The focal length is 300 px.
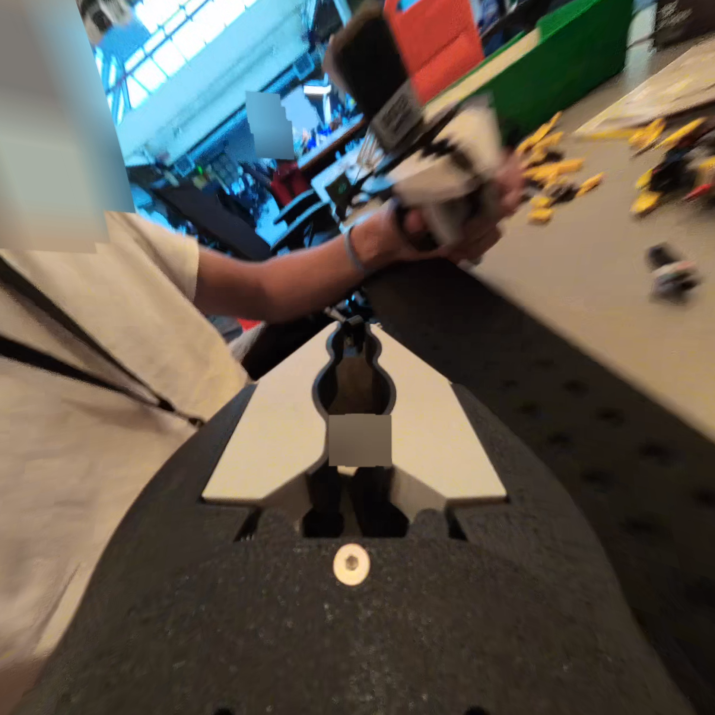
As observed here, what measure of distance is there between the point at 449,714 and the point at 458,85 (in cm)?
82.7

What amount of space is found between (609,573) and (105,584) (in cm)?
8.6

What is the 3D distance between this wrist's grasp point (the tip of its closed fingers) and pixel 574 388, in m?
0.123

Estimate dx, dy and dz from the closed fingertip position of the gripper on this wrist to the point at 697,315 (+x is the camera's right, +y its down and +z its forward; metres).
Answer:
(0.198, -0.009, 0.021)

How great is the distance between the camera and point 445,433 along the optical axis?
0.257 ft

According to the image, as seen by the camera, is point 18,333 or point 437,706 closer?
point 437,706

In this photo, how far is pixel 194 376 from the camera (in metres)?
0.317

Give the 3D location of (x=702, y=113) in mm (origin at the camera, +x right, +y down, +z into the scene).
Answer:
(329, -233, 287)

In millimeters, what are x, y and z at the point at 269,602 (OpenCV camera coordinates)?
(-13, 37, 45)

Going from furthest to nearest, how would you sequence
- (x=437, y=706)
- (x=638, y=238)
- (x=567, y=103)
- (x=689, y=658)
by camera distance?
(x=567, y=103) > (x=638, y=238) > (x=689, y=658) > (x=437, y=706)

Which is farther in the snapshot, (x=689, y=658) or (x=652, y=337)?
(x=652, y=337)

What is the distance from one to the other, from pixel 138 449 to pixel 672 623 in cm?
31.6

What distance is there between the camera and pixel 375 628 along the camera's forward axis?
4.3cm

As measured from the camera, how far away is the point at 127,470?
23.2 cm

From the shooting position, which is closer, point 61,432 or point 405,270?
point 61,432

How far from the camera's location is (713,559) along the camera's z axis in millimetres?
101

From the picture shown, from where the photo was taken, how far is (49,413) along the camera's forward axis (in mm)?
206

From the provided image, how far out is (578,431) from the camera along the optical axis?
0.482ft

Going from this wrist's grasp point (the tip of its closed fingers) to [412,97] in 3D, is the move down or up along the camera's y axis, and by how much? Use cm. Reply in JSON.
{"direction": "up", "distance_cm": 19.3}

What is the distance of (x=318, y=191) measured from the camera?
1.322m

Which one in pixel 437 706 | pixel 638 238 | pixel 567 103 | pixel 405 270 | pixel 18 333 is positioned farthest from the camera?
pixel 567 103

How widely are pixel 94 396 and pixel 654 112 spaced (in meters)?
0.626

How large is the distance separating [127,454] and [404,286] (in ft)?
0.966

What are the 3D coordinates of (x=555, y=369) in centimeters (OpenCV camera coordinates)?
(11.6, 0.7, 17.5)

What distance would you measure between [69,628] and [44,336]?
0.256 meters

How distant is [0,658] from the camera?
0.163 metres

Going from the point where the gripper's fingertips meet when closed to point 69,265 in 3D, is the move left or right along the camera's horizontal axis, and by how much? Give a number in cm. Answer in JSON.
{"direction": "left", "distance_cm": 24.1}
